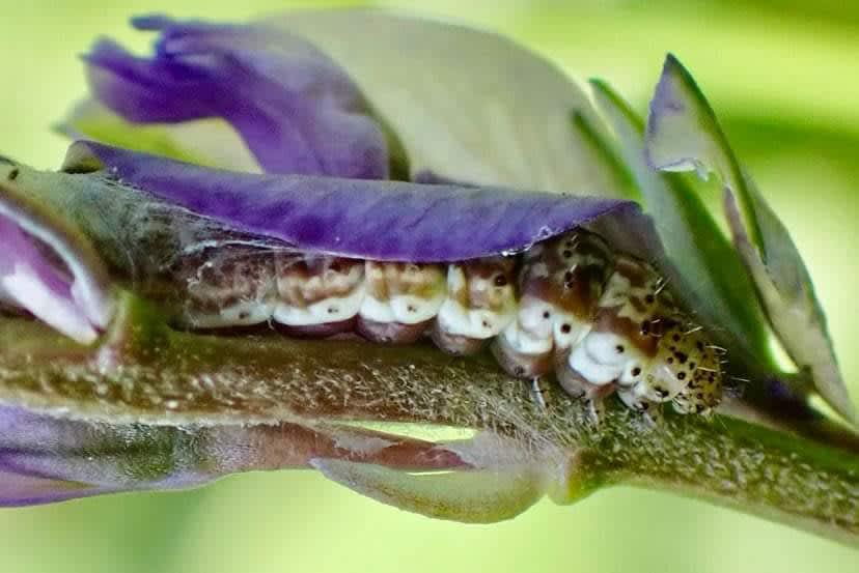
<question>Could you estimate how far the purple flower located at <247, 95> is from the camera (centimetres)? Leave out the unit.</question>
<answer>5</answer>
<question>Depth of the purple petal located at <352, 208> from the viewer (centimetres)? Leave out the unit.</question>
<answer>4</answer>
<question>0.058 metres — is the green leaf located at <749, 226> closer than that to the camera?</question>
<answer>yes</answer>
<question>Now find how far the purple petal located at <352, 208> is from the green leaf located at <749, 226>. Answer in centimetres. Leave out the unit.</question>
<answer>1</answer>
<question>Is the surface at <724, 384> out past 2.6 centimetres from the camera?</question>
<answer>yes</answer>
